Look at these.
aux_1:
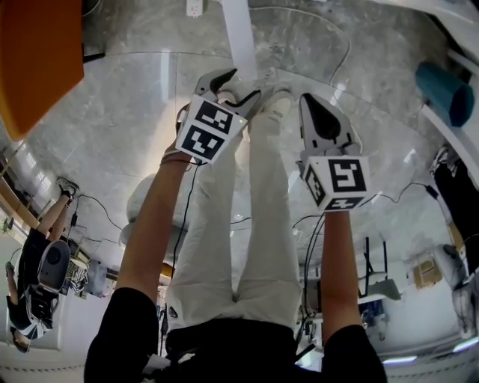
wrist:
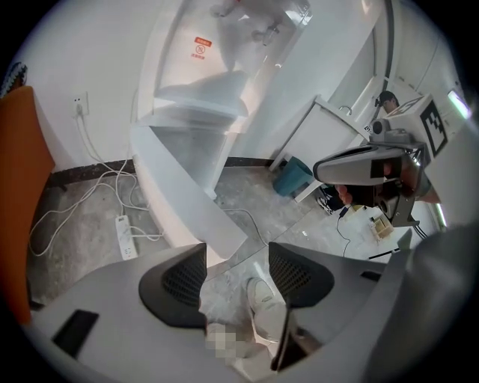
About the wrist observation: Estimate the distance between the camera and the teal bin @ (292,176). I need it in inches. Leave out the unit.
31.1
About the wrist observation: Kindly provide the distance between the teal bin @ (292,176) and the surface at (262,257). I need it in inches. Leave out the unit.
23.3
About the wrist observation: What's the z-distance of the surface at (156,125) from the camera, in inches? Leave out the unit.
7.0
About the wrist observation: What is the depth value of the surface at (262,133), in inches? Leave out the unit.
30.2
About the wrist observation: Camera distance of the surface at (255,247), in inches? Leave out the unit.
20.7
